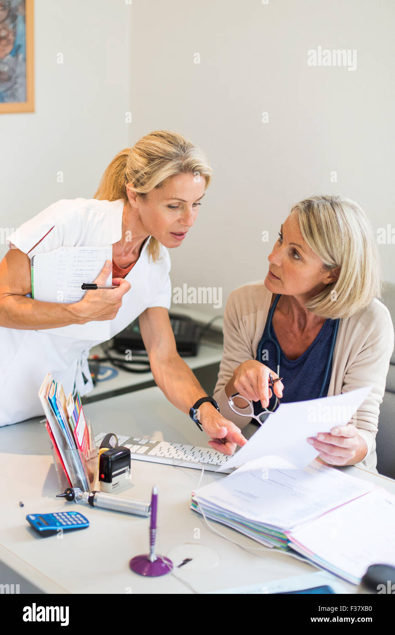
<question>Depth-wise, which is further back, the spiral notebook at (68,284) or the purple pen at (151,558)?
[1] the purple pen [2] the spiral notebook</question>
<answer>[2] the spiral notebook</answer>
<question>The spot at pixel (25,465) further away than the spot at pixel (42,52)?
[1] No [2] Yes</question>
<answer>[1] No</answer>
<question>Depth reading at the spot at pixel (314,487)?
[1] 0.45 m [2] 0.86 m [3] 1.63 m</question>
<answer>[3] 1.63 m</answer>
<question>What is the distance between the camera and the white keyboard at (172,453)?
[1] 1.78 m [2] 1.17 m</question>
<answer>[1] 1.78 m</answer>
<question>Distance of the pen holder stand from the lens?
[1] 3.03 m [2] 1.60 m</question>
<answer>[2] 1.60 m</answer>
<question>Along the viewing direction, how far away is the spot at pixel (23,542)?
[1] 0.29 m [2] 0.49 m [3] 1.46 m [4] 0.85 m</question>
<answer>[3] 1.46 m</answer>
